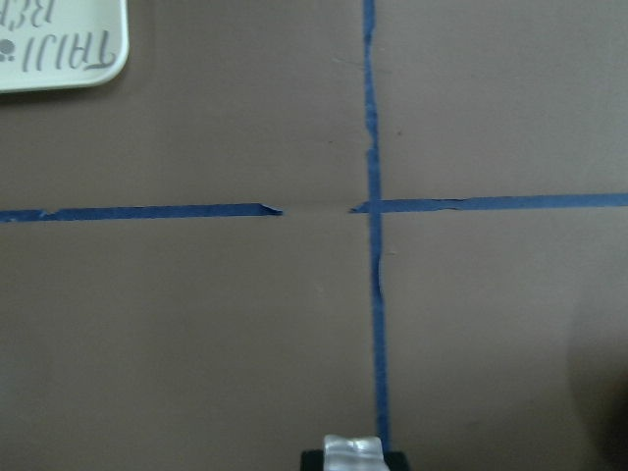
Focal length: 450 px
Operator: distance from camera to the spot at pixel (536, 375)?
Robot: around 35.1 cm
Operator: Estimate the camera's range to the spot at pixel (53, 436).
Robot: around 36.6 cm
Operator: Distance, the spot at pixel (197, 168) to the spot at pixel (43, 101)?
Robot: around 14.1 cm
